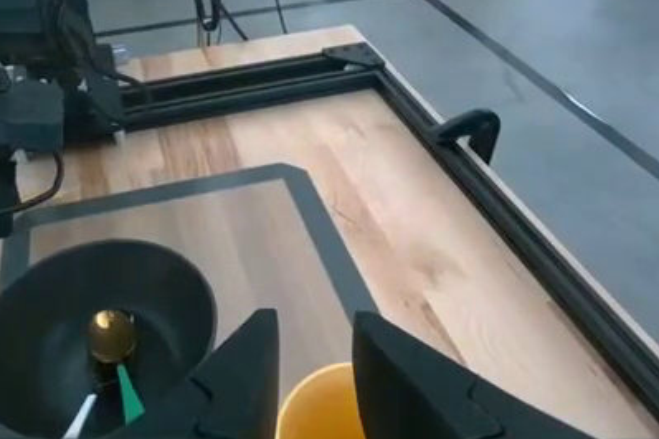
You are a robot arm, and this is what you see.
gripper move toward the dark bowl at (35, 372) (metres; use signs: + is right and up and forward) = -0.165, -0.149, 0.205
